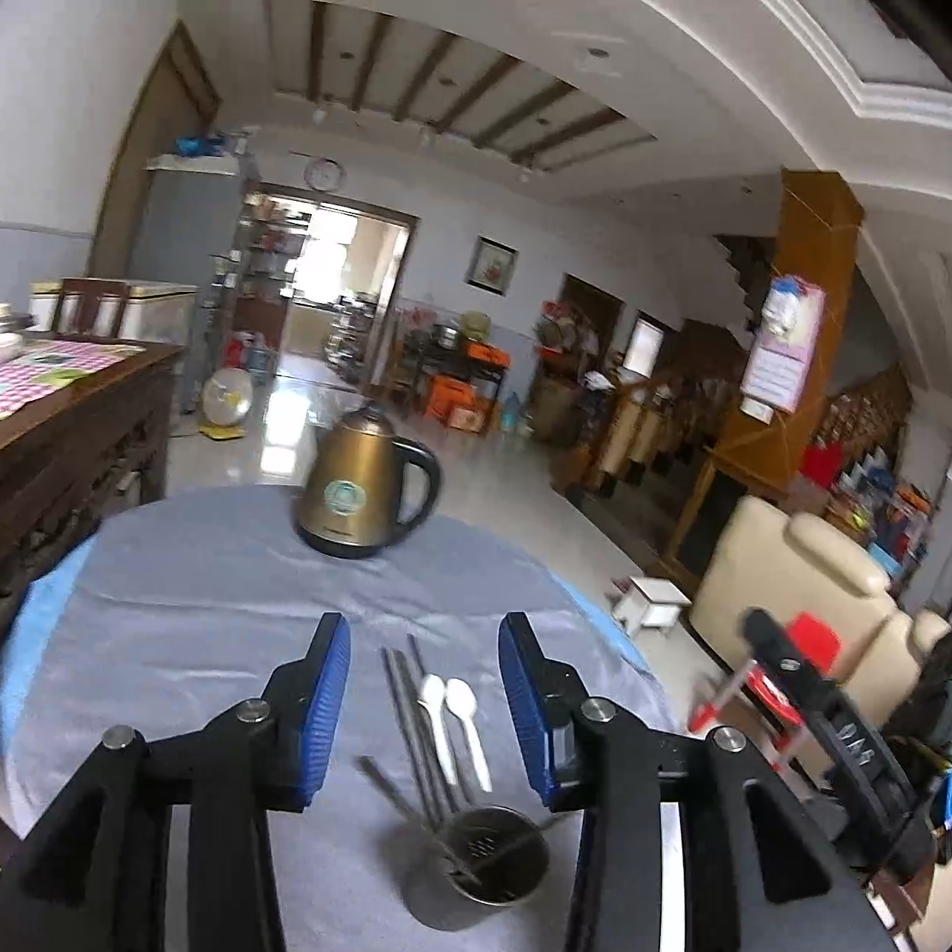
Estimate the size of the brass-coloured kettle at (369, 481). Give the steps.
Physical span ≈ 22.6 cm
Opposite edges: (313, 547), (407, 438)
Span in the image = √((407 − 313)² + (547 − 438)²) = 144 px
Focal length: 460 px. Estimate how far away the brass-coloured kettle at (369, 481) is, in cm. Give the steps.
Distance from the camera = focal length × physical span / span in the image = 460 × 22.6 / 144 = 72.2 cm
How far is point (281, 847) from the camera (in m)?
0.276
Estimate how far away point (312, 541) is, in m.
0.713
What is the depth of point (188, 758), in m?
0.067
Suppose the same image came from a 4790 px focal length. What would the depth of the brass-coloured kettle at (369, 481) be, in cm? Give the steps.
Distance from the camera = focal length × physical span / span in the image = 4790 × 22.6 / 144 = 751.8 cm
